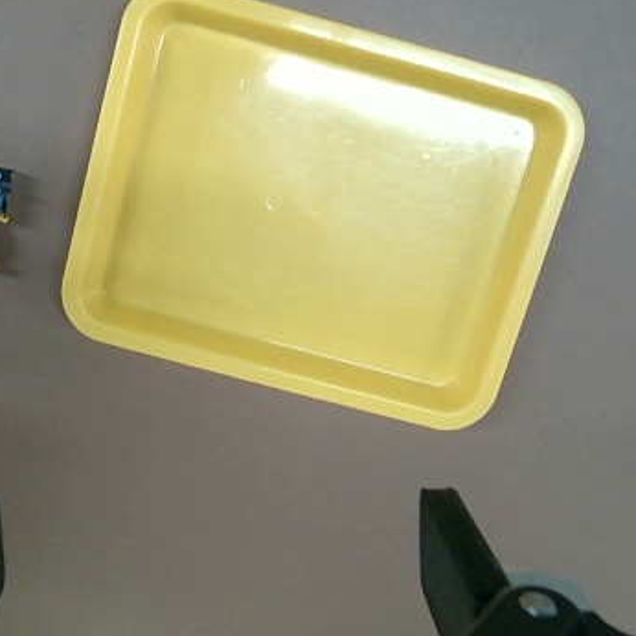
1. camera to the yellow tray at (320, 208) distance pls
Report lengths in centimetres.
I'd estimate 53.3cm.
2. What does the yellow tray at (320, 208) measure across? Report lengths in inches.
Roughly 12.9in.
